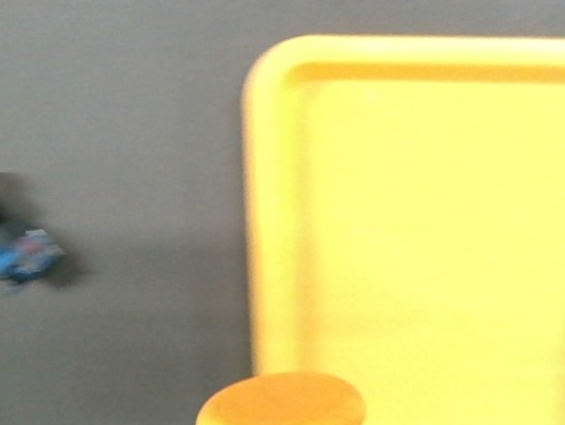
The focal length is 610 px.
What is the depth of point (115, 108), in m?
0.390
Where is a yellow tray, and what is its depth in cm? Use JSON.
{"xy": [469, 206], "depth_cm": 39.7}
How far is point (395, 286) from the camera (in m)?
0.418
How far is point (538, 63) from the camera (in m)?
0.346
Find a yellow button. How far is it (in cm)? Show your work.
Position in the image: (269, 419)
Opposite edges: (198, 420), (362, 420)
Span in the image = 362 - 198 = 164 px
Real span: about 3.8 cm
Distance = focal length * real span / span in the image = 610 * 3.8 / 164 = 14.1 cm
